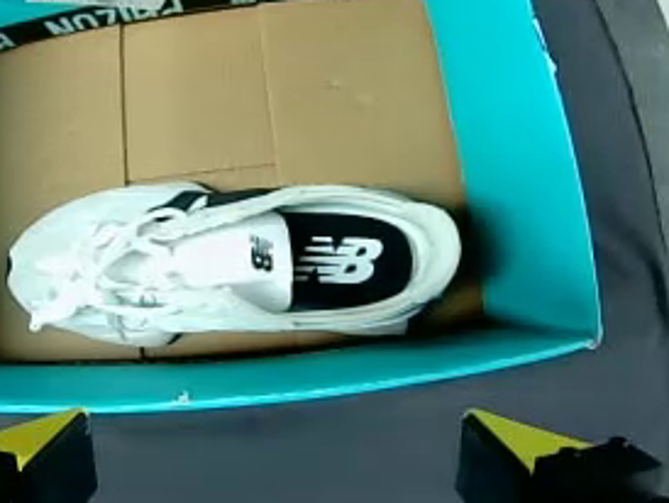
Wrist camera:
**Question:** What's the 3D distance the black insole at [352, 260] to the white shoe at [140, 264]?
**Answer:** The distance is about 13.0 cm.

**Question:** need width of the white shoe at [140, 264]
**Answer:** roughly 7.6 cm

